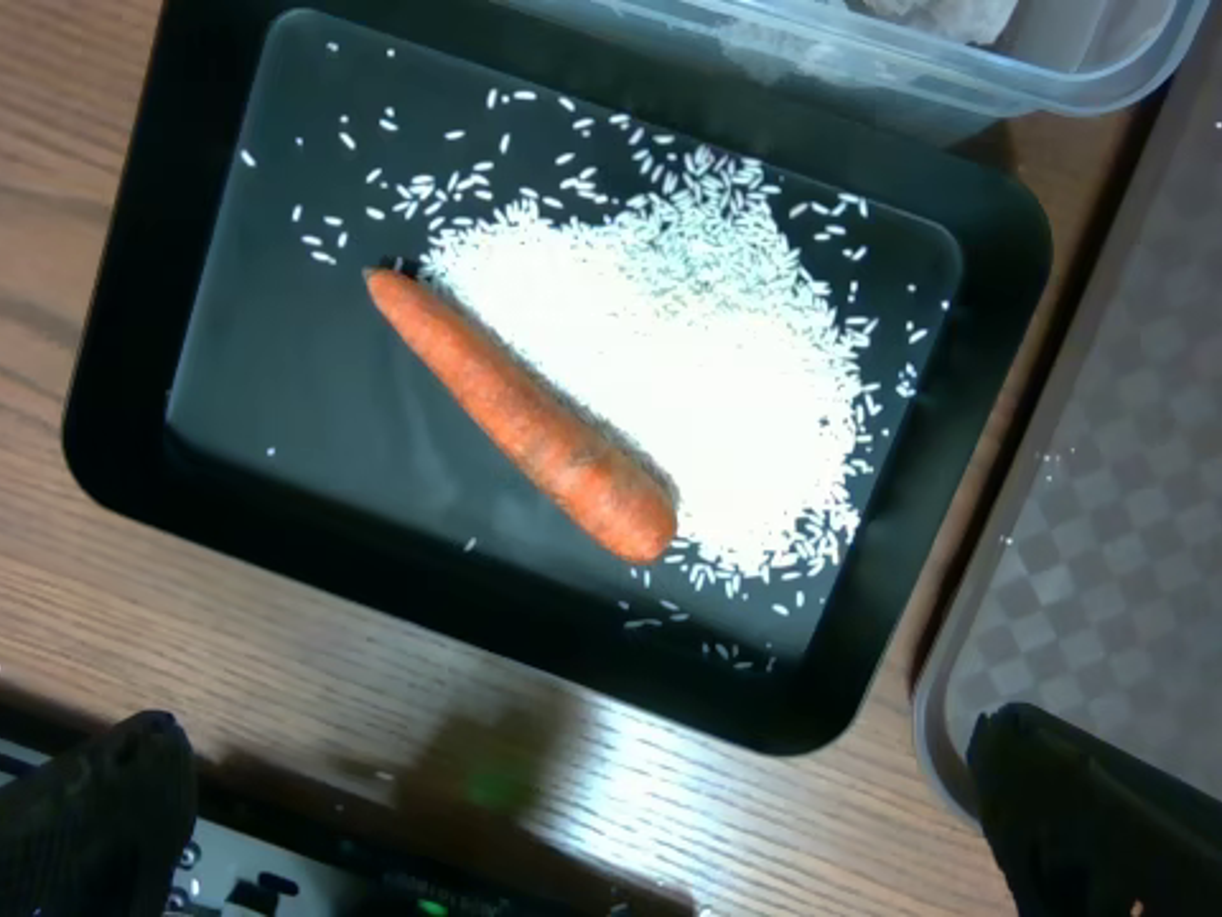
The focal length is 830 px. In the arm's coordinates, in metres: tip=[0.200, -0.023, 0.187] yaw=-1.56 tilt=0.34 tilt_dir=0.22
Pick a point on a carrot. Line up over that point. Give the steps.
Carrot: at (612, 497)
Where the gripper would land: (612, 498)
Gap right in the image ≈ 0.000 m
Gap up in the image ≈ 0.001 m
Image right, in the arm's axes = (cos(yaw), sin(yaw)) = (cos(-1.56), sin(-1.56)) = (0.011, -1.000)
Image up, in the arm's axes = (-sin(yaw), cos(yaw)) = (1.000, 0.011)
Move = gap right × image right + gap up × image up = 0.000 × (0.011, -1.000) + 0.001 × (1.000, 0.011) = (0.001, 0.000) m
Goal = tip + move = (0.200, -0.023) + (0.001, 0.000) = (0.201, -0.023) m
Length of the move = √(0.001² + 0.000²) = 0.001 m
Lined up to begin with (within 0.02 m)? 0.001 < 0.02, so yes
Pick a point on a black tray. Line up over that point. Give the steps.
Black tray: at (240, 419)
Where the gripper would land: (612, 498)
Gap right in the image ≈ -0.137 m
Gap up in the image ≈ 0.022 m
Image right, in the arm's axes = (cos(yaw), sin(yaw)) = (cos(-1.56), sin(-1.56)) = (0.011, -1.000)
Image up, in the arm's axes = (-sin(yaw), cos(yaw)) = (1.000, 0.011)
Move = gap right × image right + gap up × image up = -0.137 × (0.011, -1.000) + 0.022 × (1.000, 0.011) = (0.020, 0.137) m
Goal = tip + move = (0.200, -0.023) + (0.020, 0.137) = (0.220, 0.114) m
Length of the move = √(0.020² + 0.137²) = 0.138 m
Lined up to begin with (within 0.02 m)? 0.138 ≥ 0.02, so no
